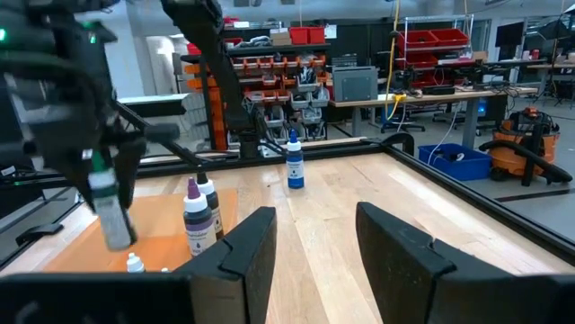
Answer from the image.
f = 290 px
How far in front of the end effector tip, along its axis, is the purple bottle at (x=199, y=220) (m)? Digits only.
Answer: 0.217
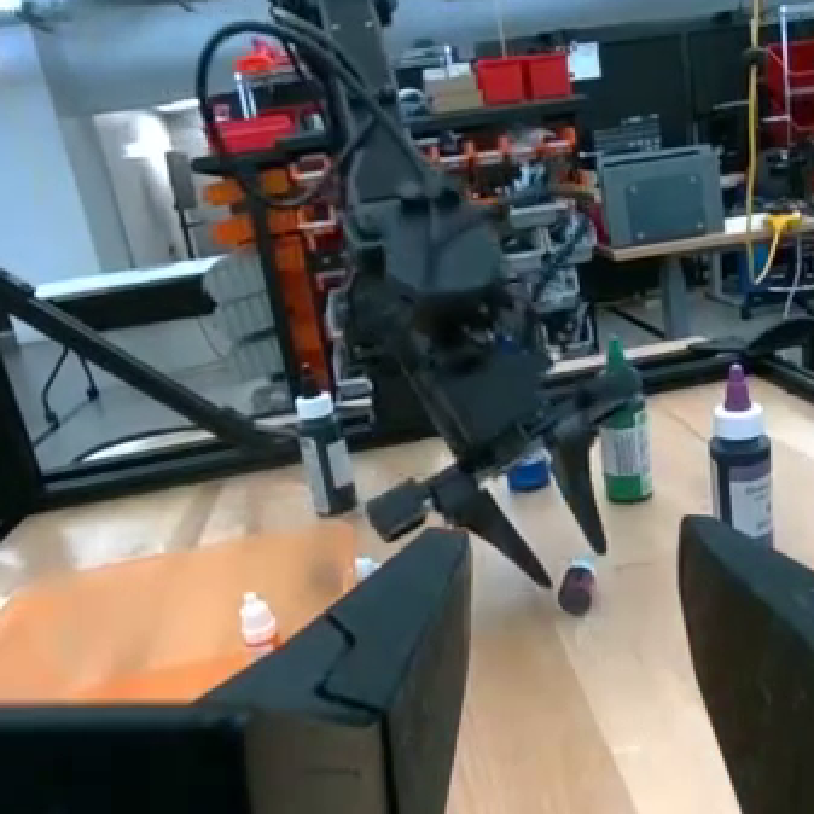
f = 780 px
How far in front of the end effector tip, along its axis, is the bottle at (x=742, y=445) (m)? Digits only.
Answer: 0.305
